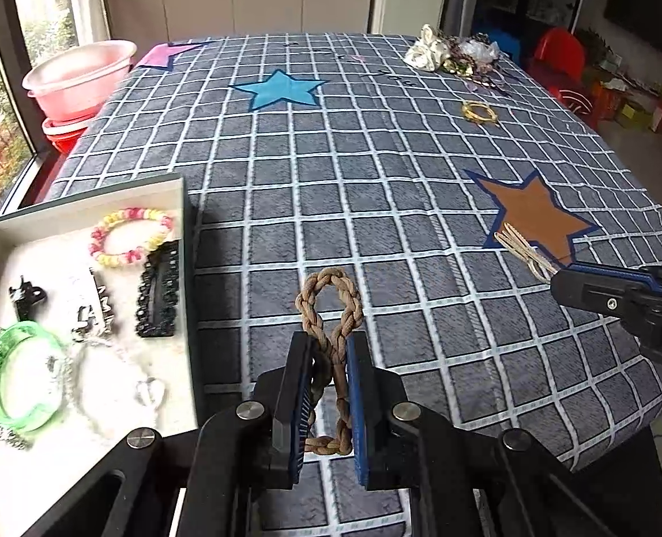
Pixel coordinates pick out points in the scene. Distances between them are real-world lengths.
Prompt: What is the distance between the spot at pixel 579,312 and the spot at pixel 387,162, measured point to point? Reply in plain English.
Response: I get 0.220m.

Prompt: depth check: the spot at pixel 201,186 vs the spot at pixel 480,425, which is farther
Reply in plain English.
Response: That would be the spot at pixel 201,186.

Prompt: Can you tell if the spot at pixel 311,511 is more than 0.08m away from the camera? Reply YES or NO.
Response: YES

